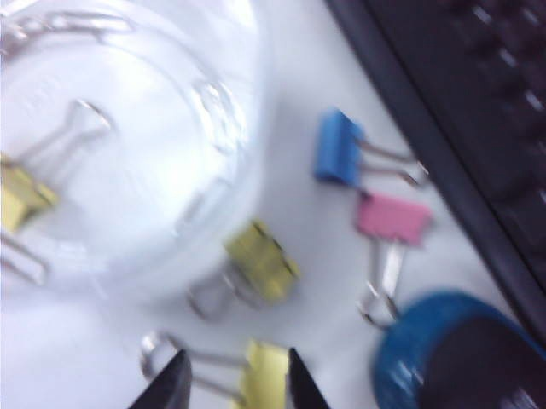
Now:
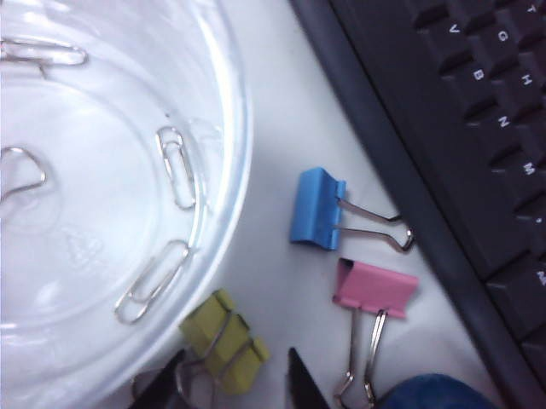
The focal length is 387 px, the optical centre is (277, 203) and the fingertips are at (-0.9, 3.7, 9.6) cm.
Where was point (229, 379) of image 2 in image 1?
[267, 287]
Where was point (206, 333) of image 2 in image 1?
[247, 251]
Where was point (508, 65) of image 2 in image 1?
[513, 5]
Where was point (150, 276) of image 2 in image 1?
[197, 206]
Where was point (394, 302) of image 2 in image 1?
[411, 230]
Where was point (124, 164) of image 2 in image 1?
[170, 113]
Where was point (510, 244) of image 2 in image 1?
[515, 170]
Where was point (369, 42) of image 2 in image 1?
out of view
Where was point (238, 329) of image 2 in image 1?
[274, 250]
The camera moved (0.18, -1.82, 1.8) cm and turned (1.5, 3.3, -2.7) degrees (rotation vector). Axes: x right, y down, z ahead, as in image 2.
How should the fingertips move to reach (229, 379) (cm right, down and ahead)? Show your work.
In image 1: (267, 287)
Lens distortion: small
Without the rotation = (267, 287) rotated by (-1.5, -3.3, 2.7) degrees = (240, 297)
Disparity in y = 297 - 379 = -82 px
Pixels from centre = 297 - 203 = 94 px
Depth = (focal length × move down - pixels from centre × move ahead) / disparity = (387 × (-1.82) - 94 × 1.8) / (-82) = (-704.34 - 169.2) / (-82) = -873.54 / (-82) = 10.7 cm
Right of the camera = (x - centre x) × depth / focal length = (229 - 277) × 10.7 / 387 = -1.3 cm
Down from the camera = (y - centre y) × depth / focal length = (379 - 203) × 10.7 / 387 = 4.9 cm
Offset = (right, down, depth) - fingertips = (-1.3, 4.9, 10.7) - (-0.9, 3.7, 9.6) = (-0.4, 1.2, 1.1) cm
Would the fingertips close on that exact spot? maybe
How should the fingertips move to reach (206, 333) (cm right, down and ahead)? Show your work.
In image 1: (247, 251)
Lens distortion: small
Without the rotation = (247, 251) rotated by (-1.5, -3.3, 2.7) degrees = (222, 260)
Disparity in y = 260 - 333 = -73 px
Pixels from centre = 260 - 203 = 57 px
Depth = (focal length × move down - pixels from centre × move ahead) / disparity = (387 × (-1.82) - 57 × 1.8) / (-73) = (-704.34 - 102.6) / (-73) = -806.94 / (-73) = 11.1 cm
Right of the camera = (x - centre x) × depth / focal length = (206 - 277) × 11.1 / 387 = -2.0 cm
Down from the camera = (y - centre y) × depth / focal length = (333 - 203) × 11.1 / 387 = 3.7 cm
Offset = (right, down, depth) - fingertips = (-2.0, 3.7, 11.1) - (-0.9, 3.7, 9.6) = (-1.1, 0.0, 1.5) cm
Would the fingertips close on that exact spot? maybe
